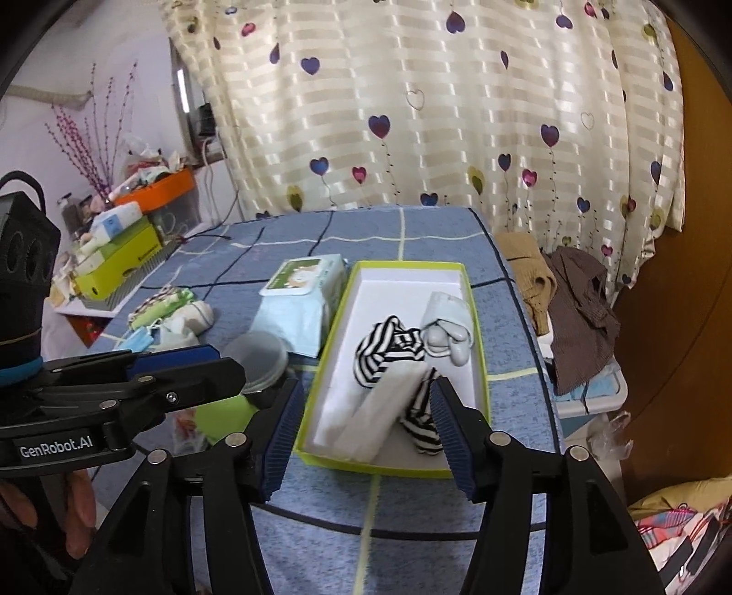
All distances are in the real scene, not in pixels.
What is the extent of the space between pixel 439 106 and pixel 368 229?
358 millimetres

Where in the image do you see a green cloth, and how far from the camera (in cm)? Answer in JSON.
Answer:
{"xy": [160, 302], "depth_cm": 37.8}

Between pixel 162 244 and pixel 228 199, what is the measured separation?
26.5 centimetres

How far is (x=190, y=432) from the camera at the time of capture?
0.229 metres

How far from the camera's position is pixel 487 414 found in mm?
203

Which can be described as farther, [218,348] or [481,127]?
[481,127]

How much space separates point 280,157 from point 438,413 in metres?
0.725

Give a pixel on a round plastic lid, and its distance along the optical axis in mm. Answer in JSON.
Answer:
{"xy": [259, 357], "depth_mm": 247}

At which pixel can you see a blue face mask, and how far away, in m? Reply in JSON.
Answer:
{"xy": [137, 341], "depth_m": 0.345}

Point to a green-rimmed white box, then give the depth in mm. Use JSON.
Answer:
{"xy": [481, 366], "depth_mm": 244}

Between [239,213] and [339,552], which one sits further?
[239,213]

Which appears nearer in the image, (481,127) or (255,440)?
(255,440)

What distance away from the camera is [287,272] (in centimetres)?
33.6

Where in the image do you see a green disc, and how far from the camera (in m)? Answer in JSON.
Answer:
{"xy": [220, 417], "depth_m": 0.197}

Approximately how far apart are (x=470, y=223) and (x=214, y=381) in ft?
1.804

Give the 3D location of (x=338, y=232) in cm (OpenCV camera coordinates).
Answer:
(-5.5, -16.2, 56.7)

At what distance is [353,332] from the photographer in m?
0.337

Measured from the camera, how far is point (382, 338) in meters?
0.285

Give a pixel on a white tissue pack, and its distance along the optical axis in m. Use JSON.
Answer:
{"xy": [366, 421], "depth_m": 0.210}

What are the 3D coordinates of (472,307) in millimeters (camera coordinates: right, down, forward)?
(123, -4, 307)

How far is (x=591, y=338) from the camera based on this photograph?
0.561 metres

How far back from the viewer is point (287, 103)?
0.531 meters

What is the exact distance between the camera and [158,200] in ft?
2.037
